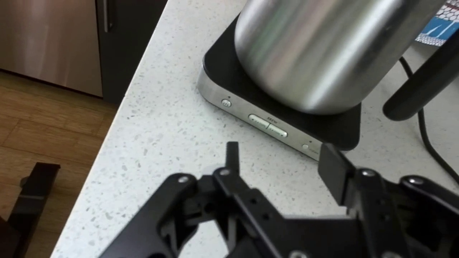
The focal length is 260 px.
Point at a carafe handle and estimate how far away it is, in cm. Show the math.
Pixel: (419, 82)
Opposite edges: (418, 68), (440, 91)
Size in pixels = sqrt((440 - 418)^2 + (91 - 68)^2) = 32 px
True size ≈ 2.1 cm
Depth = focal length * true size / size in pixels = 260 * 2.1 / 32 = 17.1 cm
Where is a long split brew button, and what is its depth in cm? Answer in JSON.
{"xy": [265, 124], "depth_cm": 25.0}
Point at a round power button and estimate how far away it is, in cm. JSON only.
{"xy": [226, 103], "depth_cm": 24.9}
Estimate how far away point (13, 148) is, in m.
1.000
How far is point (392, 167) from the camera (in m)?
0.310
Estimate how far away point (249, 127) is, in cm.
27.0
